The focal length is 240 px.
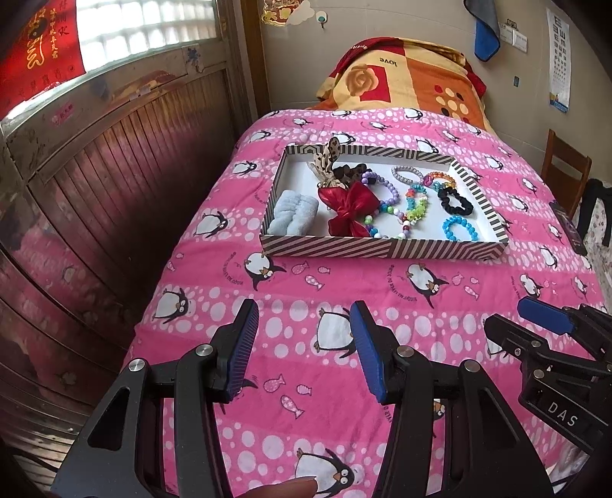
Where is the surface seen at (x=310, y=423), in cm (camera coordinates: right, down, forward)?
(0.6, 14.6, 16.2)

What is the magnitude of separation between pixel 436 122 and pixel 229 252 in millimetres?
584

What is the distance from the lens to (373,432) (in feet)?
0.493

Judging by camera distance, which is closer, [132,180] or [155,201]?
[132,180]

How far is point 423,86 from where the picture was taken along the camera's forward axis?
20.10 inches

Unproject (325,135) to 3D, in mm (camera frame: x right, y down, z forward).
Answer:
(50, -255, 476)

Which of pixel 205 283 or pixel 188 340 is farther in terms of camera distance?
pixel 205 283

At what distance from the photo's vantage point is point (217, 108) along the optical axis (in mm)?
544

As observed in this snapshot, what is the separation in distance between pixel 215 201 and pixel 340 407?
32.5 cm

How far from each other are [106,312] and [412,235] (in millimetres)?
471

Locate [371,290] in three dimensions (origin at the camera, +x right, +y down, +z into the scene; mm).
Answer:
(74, 42, 244)

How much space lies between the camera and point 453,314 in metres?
0.213

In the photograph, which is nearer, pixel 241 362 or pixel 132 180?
pixel 241 362

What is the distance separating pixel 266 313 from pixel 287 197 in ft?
0.460

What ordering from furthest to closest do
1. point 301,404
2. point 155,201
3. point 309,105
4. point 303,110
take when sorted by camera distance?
point 309,105, point 303,110, point 155,201, point 301,404

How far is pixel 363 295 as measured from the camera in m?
0.241

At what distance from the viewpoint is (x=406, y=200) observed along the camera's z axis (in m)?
0.332

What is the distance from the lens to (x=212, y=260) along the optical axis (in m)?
0.282

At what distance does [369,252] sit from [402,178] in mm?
183

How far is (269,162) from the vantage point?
1.347 ft

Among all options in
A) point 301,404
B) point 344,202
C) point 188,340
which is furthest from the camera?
point 344,202

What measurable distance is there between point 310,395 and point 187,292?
0.178 meters

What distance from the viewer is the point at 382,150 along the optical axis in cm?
38.0
